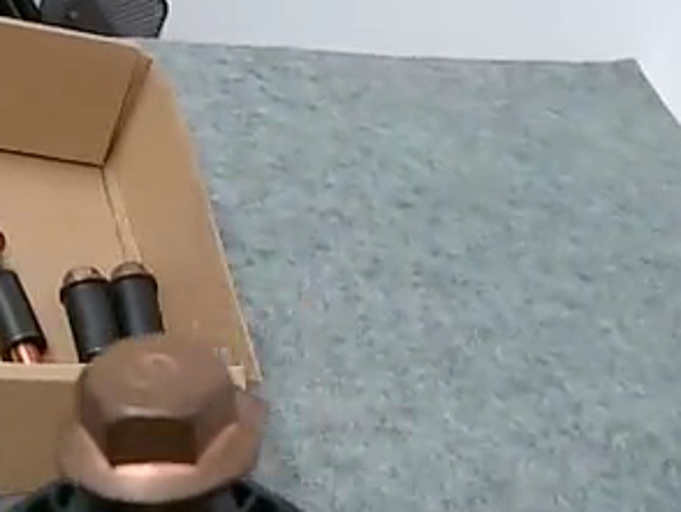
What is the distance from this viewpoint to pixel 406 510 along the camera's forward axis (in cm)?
40.0

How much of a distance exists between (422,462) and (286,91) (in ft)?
0.857

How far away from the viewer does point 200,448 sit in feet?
0.368

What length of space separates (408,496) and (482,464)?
1.68 inches

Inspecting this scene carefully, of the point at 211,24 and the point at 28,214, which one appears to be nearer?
the point at 28,214

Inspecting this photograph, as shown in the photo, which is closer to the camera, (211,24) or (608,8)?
(608,8)

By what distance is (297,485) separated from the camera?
0.391m

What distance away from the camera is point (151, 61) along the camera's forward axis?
1.502ft

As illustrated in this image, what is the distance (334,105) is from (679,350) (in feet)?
0.738

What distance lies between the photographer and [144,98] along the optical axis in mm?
458

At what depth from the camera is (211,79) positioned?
59.3 centimetres

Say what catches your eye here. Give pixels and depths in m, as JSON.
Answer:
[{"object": "copper bolt", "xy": [154, 434], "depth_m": 0.109}]

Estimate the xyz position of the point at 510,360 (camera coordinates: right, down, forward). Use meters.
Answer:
(0.076, 0.048, 0.491)

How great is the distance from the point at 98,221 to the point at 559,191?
0.279 metres

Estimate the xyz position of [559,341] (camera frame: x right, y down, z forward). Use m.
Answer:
(0.102, 0.041, 0.513)

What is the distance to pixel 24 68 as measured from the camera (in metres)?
0.441

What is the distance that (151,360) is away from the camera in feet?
0.383

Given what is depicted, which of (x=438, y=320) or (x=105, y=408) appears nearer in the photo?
(x=105, y=408)
